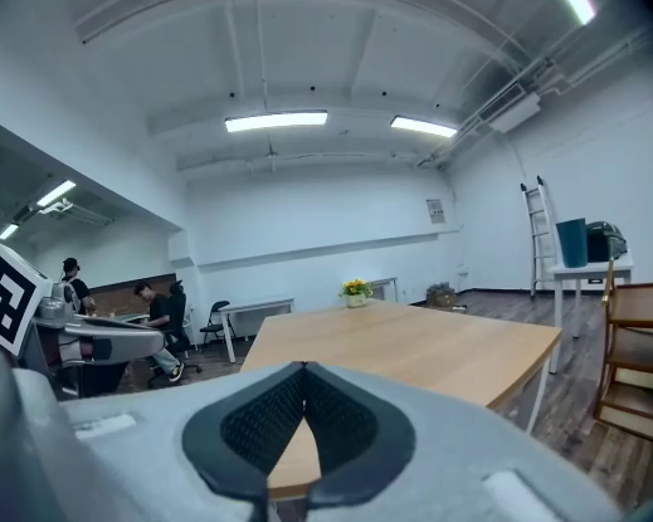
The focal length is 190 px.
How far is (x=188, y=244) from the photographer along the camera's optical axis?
8.429 feet

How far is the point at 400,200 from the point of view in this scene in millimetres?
3662

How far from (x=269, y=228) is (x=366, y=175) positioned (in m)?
2.134

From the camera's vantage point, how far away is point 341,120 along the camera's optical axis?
256.1 cm

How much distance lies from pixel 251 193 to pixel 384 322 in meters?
3.123

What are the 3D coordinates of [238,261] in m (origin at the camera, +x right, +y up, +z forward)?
(-1.474, 0.005, 2.967)

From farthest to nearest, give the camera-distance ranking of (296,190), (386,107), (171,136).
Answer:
1. (296,190)
2. (386,107)
3. (171,136)

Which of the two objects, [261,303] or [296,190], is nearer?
[261,303]

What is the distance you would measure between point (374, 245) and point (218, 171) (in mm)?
3115

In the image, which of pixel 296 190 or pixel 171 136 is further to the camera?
pixel 296 190

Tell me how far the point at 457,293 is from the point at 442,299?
88.1cm

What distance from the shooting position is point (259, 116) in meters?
1.713

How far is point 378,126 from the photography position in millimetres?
2814

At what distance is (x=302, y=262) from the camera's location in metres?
3.191

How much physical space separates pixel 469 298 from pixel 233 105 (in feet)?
16.260

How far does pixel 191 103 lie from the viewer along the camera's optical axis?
5.475ft

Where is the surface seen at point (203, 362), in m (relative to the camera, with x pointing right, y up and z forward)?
(-1.608, -1.357, 2.006)

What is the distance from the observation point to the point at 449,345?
42.3 centimetres

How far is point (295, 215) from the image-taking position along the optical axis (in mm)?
3174

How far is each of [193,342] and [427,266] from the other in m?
4.590

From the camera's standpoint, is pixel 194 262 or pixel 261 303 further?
pixel 194 262

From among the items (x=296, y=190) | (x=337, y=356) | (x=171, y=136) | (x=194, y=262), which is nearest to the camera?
(x=337, y=356)

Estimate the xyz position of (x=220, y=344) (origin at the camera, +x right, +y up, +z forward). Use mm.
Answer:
(-1762, -1408, 2735)
